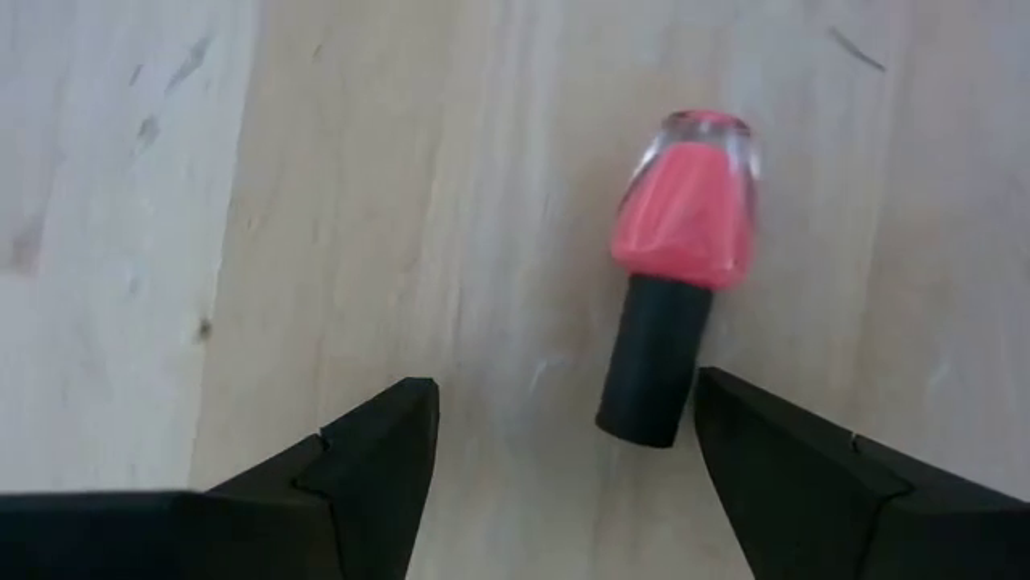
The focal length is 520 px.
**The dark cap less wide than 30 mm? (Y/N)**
Y.

